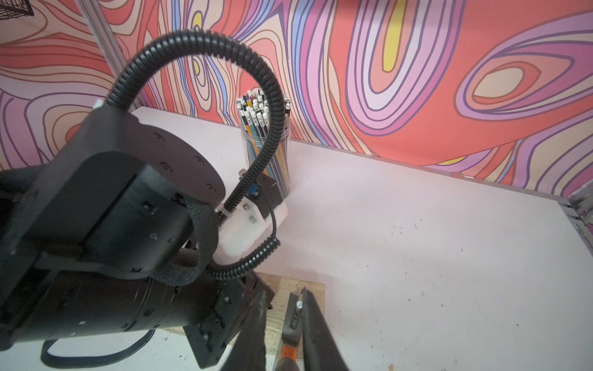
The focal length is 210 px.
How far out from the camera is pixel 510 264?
1.114 ft

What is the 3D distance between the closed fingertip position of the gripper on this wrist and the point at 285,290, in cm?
19.3

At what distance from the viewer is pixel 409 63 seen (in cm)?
40.5

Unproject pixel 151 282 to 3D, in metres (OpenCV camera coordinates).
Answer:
(-0.091, 0.061, 0.139)

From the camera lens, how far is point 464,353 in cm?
26.4

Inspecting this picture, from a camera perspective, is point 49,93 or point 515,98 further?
point 49,93

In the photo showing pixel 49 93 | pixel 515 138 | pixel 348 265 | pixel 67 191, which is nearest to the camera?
pixel 67 191

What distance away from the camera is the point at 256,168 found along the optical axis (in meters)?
0.161

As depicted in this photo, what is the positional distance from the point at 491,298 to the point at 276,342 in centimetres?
40.6

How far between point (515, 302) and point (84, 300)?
493 millimetres

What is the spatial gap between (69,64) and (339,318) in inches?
32.07

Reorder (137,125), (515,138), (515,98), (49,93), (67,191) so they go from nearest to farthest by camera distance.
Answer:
(67,191), (137,125), (515,98), (515,138), (49,93)

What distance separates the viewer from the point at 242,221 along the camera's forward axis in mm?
195

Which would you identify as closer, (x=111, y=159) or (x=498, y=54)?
(x=111, y=159)

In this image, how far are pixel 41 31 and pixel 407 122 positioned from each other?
2.809 feet

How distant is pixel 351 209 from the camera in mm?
412

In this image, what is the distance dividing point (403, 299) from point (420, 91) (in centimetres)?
37.3

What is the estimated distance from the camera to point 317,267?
0.336 metres

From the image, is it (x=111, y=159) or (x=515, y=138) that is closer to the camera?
(x=111, y=159)

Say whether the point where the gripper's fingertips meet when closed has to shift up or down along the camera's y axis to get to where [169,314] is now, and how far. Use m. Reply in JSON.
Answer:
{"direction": "down", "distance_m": 0.039}

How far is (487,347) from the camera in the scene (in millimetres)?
268

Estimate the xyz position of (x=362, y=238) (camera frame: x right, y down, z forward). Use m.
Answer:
(0.135, 0.088, 0.369)

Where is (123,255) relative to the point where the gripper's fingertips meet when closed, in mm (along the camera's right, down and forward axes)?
(-81, -18, 7)

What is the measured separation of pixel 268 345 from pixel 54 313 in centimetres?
18.7

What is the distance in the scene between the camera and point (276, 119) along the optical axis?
0.129 metres

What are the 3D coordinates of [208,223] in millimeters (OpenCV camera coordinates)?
(-42, 19, 111)

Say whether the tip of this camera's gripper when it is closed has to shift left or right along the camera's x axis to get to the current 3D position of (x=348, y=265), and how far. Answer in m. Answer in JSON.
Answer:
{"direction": "right", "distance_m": 0.100}
